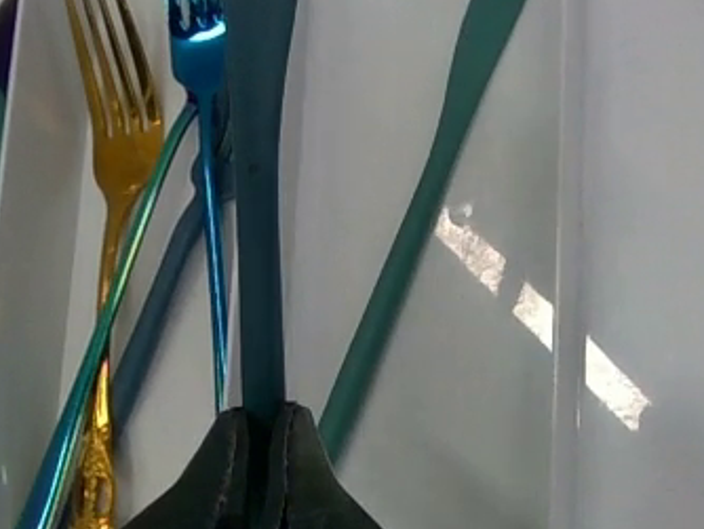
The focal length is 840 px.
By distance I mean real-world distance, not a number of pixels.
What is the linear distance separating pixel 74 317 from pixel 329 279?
0.293 ft

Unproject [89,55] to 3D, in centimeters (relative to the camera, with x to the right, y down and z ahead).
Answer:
(-8.5, -6.7, 26.8)

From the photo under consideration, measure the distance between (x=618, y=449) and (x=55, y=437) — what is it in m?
0.159

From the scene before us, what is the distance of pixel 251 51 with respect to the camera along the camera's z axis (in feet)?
0.445

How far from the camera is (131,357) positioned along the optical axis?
24.7 cm

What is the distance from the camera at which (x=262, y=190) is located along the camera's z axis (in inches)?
5.39

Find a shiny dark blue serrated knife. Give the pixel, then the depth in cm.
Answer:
[256, 36], 13.6 cm

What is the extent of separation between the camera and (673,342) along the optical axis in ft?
0.659

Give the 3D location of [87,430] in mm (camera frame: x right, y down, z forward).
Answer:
(-80, 50, 244)

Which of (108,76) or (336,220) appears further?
(108,76)

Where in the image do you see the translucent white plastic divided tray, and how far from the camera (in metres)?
[561,226], 0.215 metres

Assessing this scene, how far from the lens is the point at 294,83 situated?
249 millimetres

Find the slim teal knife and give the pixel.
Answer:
[447, 144]

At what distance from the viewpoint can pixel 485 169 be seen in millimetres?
225

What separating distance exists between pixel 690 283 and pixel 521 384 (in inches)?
1.82

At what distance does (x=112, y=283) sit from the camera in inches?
9.86

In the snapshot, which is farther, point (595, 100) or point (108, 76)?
point (108, 76)

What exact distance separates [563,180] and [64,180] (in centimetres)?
15.5

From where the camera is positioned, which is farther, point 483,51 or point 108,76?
point 108,76

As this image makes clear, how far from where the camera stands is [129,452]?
0.815ft

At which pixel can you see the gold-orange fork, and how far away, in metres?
[102, 100], 0.267 metres
